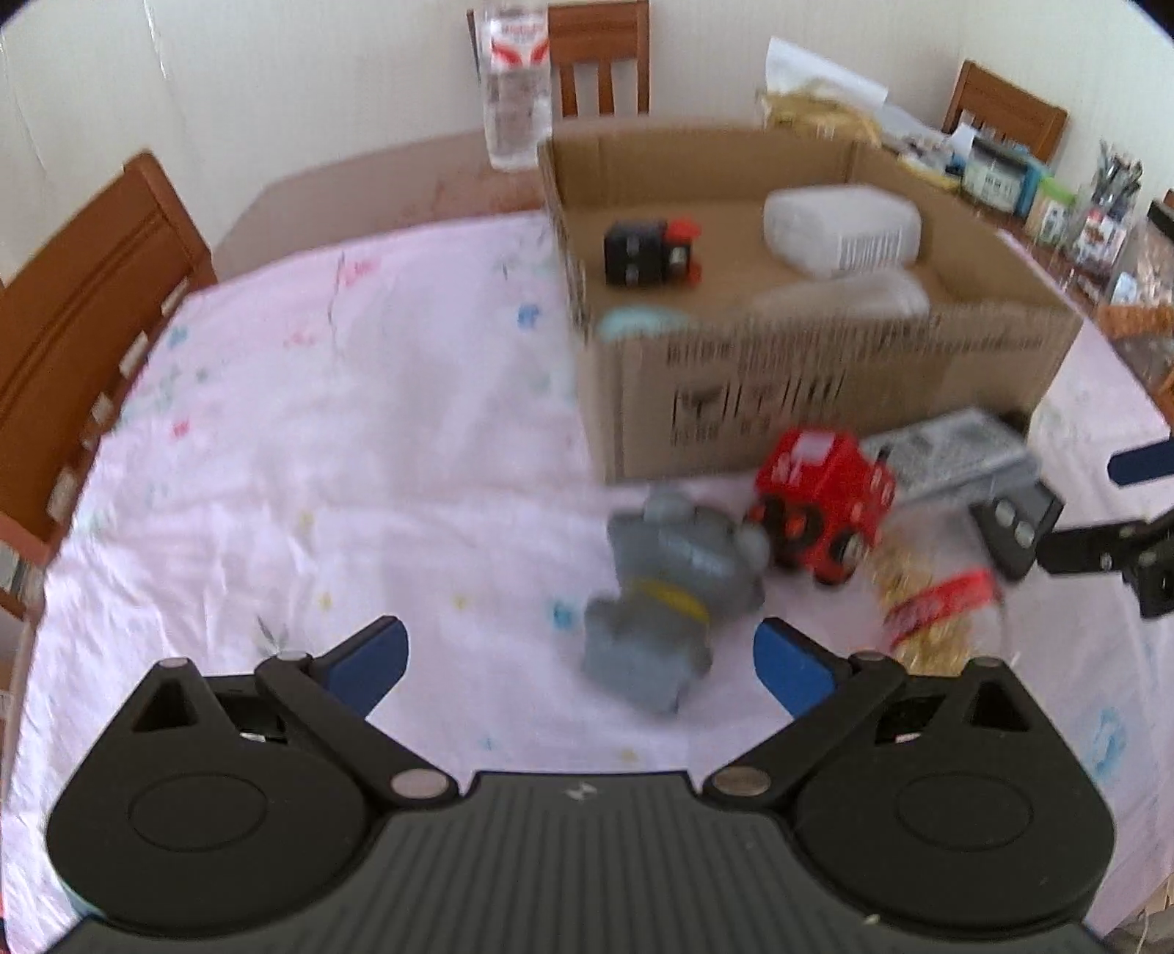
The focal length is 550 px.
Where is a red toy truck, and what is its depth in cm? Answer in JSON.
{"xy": [825, 498], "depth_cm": 17.0}
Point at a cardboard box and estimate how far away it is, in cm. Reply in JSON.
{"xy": [703, 398], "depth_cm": 18.7}
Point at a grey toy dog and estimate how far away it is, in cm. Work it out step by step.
Pixel: (690, 568)
Endpoints: (628, 699), (708, 507)
Size in the image = sqrt((708 - 628)^2 + (699 - 507)^2) = 208 px
True size: about 6.6 cm
Distance from the camera = focal length * true size / size in the image = 550 * 6.6 / 208 = 17.5 cm
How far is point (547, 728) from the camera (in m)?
0.169
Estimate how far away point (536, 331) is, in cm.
28.6
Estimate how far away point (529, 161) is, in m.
0.443
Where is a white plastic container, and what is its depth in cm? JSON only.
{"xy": [825, 230], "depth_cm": 25.4}
